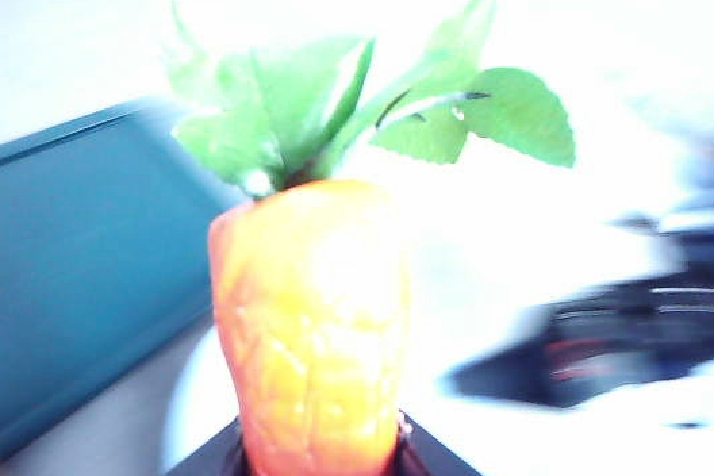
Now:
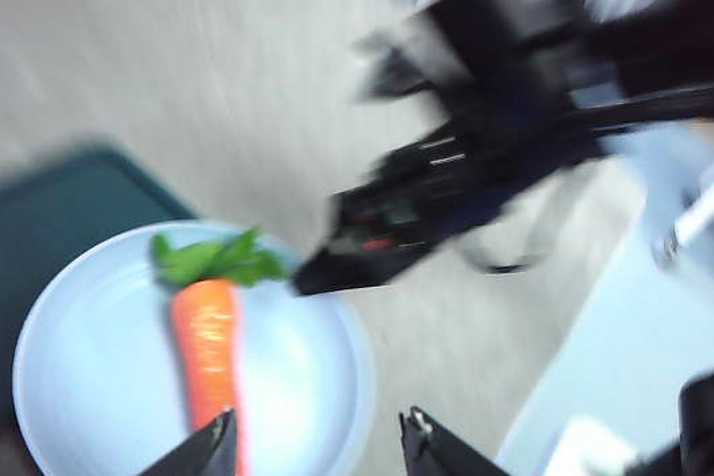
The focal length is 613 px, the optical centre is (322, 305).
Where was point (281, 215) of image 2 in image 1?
hidden
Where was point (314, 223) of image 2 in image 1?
hidden
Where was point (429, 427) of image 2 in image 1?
on the gripper
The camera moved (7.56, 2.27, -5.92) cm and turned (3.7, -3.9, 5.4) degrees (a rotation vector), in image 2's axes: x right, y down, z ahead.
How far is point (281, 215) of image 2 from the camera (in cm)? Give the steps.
Match in image 1: hidden, so can't triangulate
Depth by eye ≈ 57.1 cm
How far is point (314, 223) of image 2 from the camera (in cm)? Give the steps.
Match in image 1: hidden, so can't triangulate
Depth by eye ≈ 57.9 cm
